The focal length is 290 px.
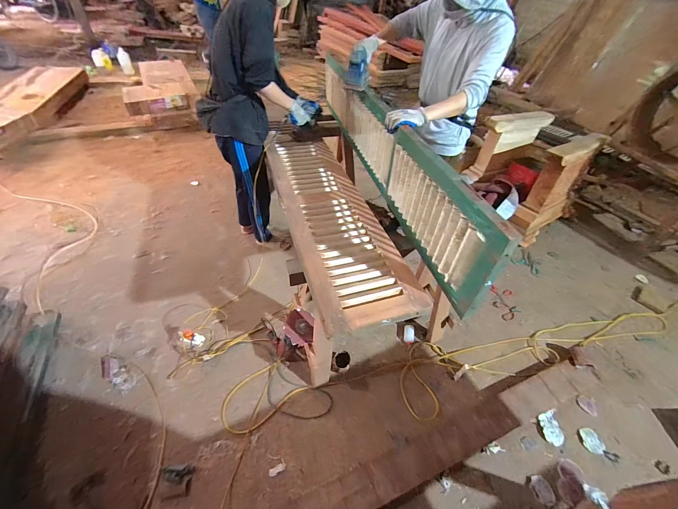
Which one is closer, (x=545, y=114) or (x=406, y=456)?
(x=406, y=456)

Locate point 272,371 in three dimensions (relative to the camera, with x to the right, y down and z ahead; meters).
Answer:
(-0.323, 0.574, 1.424)

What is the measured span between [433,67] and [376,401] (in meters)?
1.55

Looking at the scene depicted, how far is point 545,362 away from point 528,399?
26.9 centimetres

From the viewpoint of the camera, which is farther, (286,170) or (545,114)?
(545,114)

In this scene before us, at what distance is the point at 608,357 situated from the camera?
1.56 m

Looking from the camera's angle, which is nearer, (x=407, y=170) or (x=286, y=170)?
(x=407, y=170)

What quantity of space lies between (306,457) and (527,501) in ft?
2.96

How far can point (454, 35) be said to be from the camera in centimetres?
117.4

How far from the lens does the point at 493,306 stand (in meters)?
1.80

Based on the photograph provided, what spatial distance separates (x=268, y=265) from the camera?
1758 millimetres

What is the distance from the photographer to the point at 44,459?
111.1 cm

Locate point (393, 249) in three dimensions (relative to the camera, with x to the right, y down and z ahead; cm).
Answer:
(19.2, -1.8, 101.8)

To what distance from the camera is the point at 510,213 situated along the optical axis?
84.34 inches

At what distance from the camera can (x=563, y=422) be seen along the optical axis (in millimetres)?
1354

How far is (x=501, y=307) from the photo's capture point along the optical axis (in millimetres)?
1775

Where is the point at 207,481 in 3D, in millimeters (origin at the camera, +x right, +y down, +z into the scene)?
(-508, 875, 1121)

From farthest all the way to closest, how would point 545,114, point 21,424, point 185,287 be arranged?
1. point 545,114
2. point 185,287
3. point 21,424

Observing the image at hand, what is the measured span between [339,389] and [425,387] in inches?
17.10

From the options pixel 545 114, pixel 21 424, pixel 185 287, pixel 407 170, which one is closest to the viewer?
pixel 407 170

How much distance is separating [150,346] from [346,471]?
3.567 feet

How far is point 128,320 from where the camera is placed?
1536 mm

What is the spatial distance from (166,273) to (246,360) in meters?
0.82
